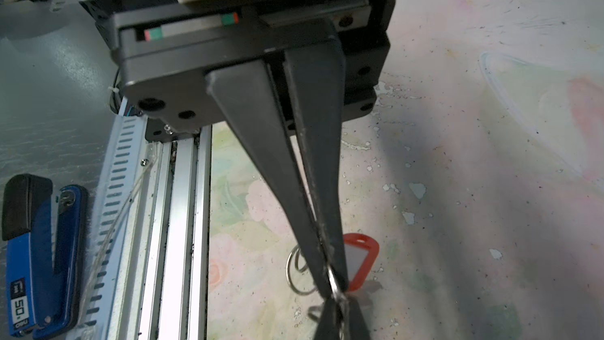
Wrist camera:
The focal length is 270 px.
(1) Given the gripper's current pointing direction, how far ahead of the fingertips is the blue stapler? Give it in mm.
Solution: Roughly 128mm ahead of the tips.
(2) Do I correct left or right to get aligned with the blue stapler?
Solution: Easy: left.
